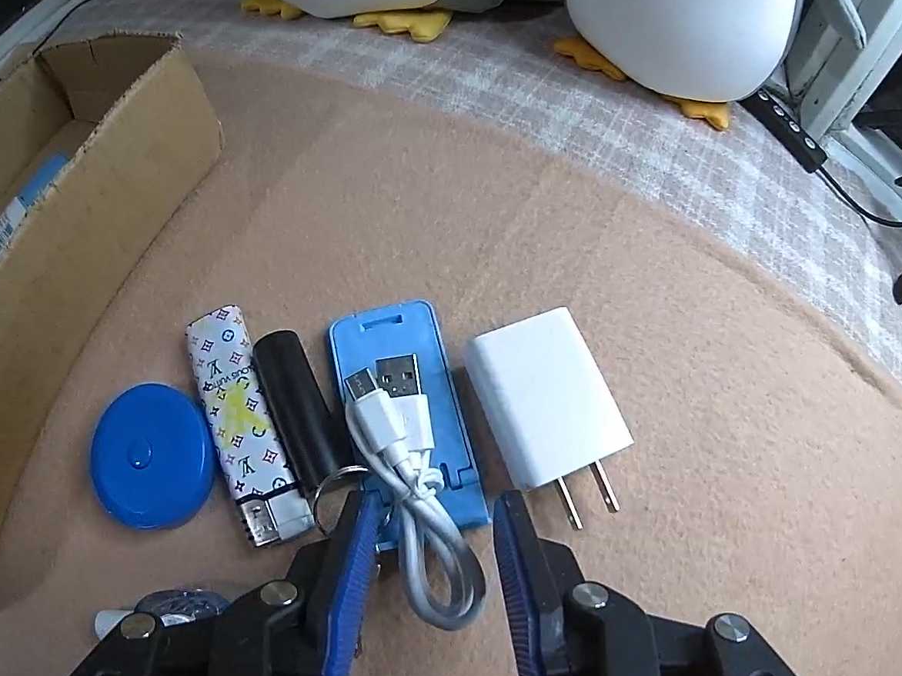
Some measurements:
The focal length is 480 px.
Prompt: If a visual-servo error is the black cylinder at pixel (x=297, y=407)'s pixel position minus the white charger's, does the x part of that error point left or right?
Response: left

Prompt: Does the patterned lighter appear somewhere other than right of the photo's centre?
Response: yes

